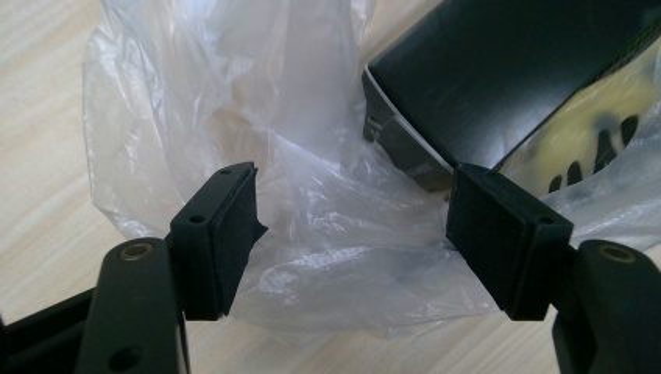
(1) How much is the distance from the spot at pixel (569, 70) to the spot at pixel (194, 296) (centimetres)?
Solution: About 12.7 cm
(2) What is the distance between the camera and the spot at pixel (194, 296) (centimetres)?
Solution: About 7.5 cm
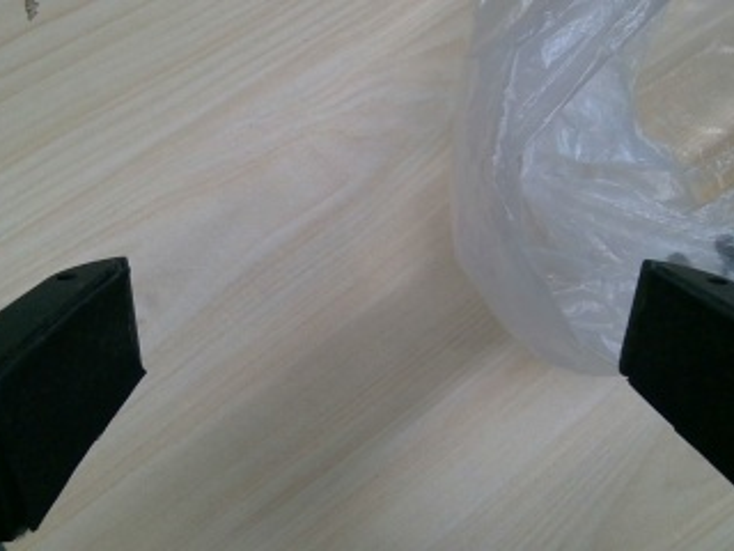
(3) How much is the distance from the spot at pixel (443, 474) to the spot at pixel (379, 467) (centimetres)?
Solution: About 2.3 cm
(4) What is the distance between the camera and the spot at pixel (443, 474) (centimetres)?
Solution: About 17.6 cm
